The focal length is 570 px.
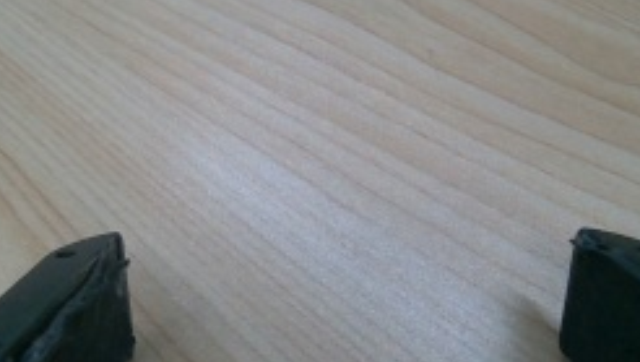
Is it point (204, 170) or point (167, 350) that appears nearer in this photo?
point (167, 350)

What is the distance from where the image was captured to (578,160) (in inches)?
4.96

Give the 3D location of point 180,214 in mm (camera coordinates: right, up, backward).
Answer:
(-29, -7, -116)

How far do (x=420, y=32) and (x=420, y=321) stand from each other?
0.248ft

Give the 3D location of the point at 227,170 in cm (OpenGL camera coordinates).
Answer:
(-2.0, 0.2, -12.2)

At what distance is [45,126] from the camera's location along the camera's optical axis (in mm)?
127

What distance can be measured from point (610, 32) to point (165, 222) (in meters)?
0.119

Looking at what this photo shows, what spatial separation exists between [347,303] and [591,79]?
0.083 metres

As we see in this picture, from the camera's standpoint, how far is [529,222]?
11.7 centimetres

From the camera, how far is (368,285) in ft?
0.357

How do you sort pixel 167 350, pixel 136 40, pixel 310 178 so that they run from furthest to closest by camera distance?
pixel 136 40
pixel 310 178
pixel 167 350

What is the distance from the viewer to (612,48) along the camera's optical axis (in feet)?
0.474

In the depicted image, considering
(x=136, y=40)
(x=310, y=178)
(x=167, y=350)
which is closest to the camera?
(x=167, y=350)

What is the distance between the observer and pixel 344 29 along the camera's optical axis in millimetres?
146

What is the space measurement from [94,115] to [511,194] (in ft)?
0.308

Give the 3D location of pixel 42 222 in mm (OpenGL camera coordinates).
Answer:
(-57, -9, -114)

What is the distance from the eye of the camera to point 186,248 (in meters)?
0.112

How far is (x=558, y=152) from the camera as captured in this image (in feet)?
0.417

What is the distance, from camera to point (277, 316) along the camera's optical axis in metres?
0.105

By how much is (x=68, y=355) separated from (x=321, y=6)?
11.2 cm

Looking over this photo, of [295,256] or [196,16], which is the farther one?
[196,16]

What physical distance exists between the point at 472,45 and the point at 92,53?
94 millimetres

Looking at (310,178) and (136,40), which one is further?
(136,40)
